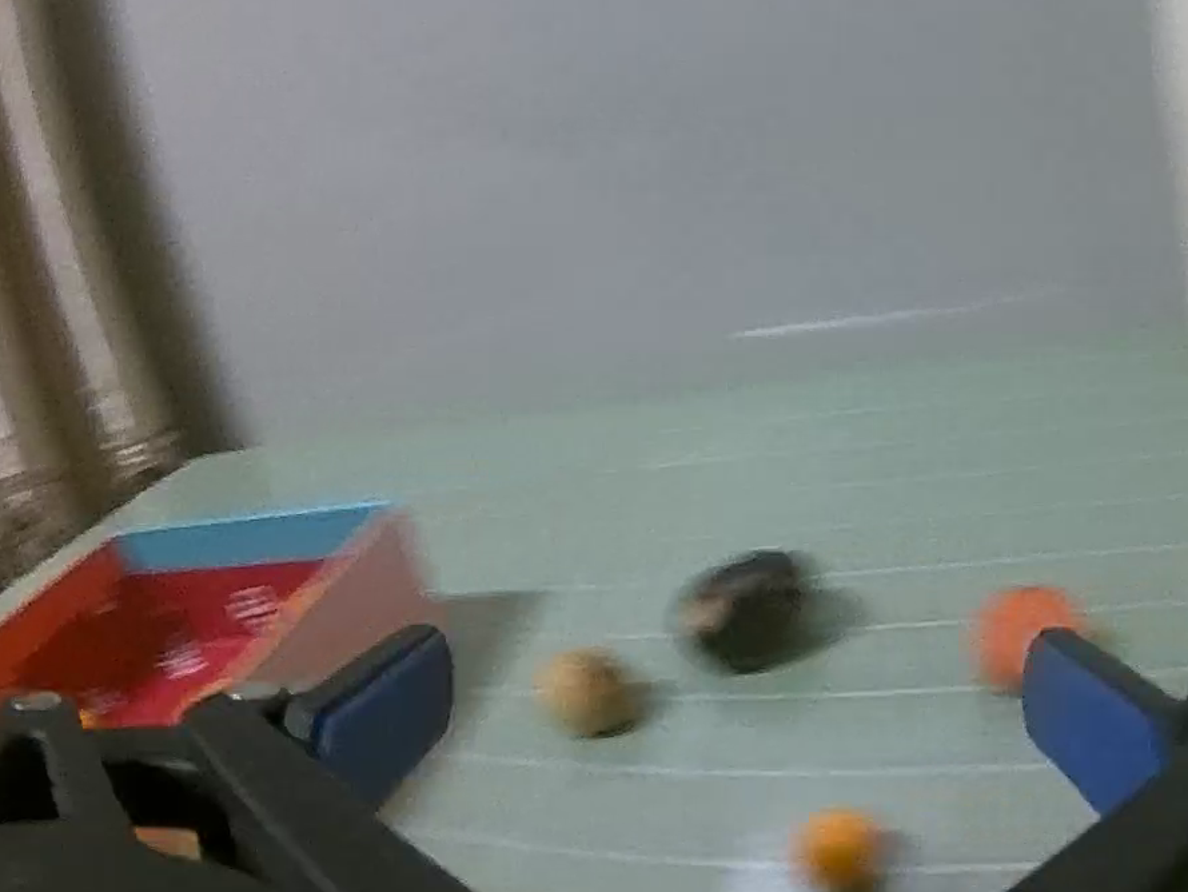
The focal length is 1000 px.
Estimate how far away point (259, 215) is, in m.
0.68
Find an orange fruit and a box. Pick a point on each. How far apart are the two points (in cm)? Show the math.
Orange fruit: pixel (1007, 616), depth ~ 25.6 cm
Box: pixel (168, 616), depth ~ 38.9 cm
Offset in the image plane ~ 33.1 cm
Depth offset = 38.9 - 25.6 = 13.3 cm
Straight-line distance = sqrt(offset in the image plane**2 + depth offset**2) = sqrt(33.1**2 + 13.3**2) = 35.7 cm
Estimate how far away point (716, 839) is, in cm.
23.5
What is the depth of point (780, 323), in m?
0.57
